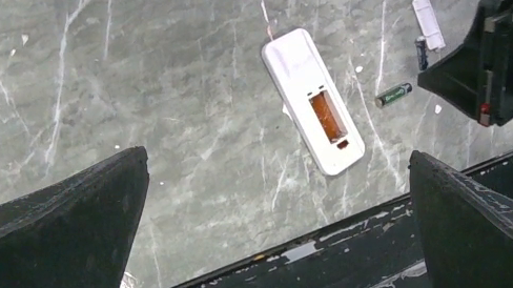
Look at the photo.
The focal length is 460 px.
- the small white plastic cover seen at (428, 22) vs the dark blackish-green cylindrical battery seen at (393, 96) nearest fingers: the dark blackish-green cylindrical battery
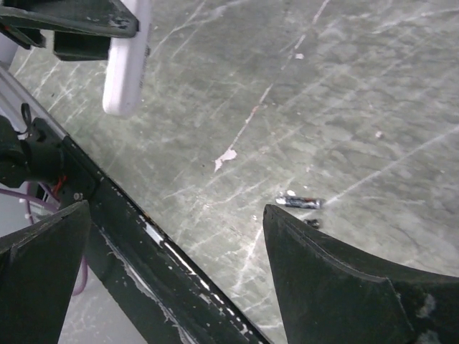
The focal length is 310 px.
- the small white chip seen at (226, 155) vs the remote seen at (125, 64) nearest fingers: the remote
